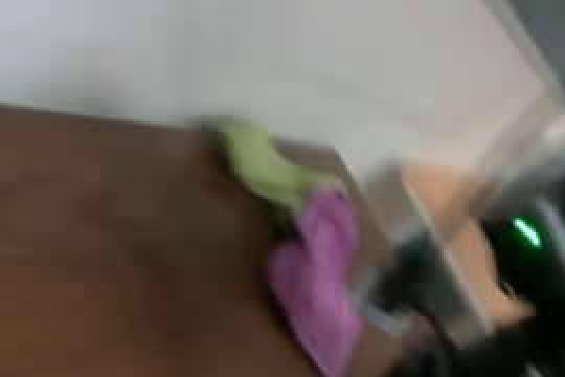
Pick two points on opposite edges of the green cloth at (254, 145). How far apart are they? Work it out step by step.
Physical span ≈ 14.3 cm
Endpoints: (226, 117), (304, 196)
Span in the image = √((304 - 226)² + (196 - 117)²) = 111 px
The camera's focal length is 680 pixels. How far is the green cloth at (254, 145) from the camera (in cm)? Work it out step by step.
Depth = focal length · physical span / span in the image = 680 · 14.3 / 111 = 87.6 cm
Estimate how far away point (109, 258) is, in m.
0.586
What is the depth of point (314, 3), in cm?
74.2
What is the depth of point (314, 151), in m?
1.162
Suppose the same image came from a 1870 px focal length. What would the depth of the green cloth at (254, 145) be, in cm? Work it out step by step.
Depth = focal length · physical span / span in the image = 1870 · 14.3 / 111 = 240.9 cm
